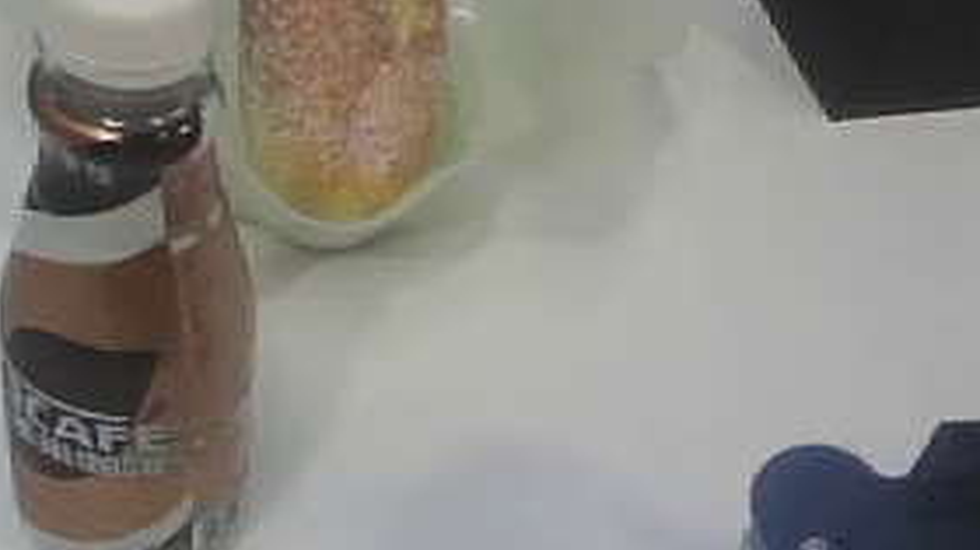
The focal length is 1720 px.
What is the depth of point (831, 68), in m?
0.59
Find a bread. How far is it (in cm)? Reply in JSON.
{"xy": [334, 61], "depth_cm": 48.3}
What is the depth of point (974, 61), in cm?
59.0
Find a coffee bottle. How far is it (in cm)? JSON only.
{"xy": [124, 341], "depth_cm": 36.5}
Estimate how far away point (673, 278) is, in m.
0.53
